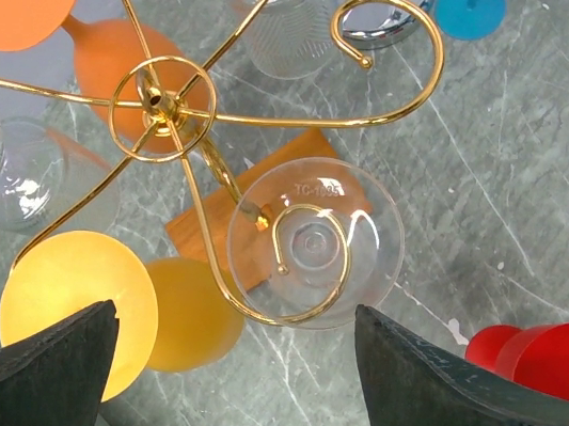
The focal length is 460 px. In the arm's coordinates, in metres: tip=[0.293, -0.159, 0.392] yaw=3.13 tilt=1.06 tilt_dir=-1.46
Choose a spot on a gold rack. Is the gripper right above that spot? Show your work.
Gold rack: pixel (175, 122)
Spot straight below the gripper: (319, 329)
Error right in the picture ≈ -0.047 m
Error up in the picture ≈ 0.098 m
Picture right, in the arm's axes = (cos(yaw), sin(yaw)) = (cos(3.13), sin(3.13)) = (-1.000, 0.012)
Picture up, in the arm's axes = (-sin(yaw), cos(yaw)) = (-0.012, -1.000)
Move = error right × picture right + error up × picture up = -0.047 × (-1.000, 0.012) + 0.098 × (-0.012, -1.000) = (0.046, -0.099) m
Target = tip + move = (0.293, -0.159) + (0.046, -0.099) = (0.339, -0.258) m
Distance to move = √(0.046² + (-0.099)²) = 0.109 m
Lined up (within 0.02 m)? 0.109 ≥ 0.02, so no
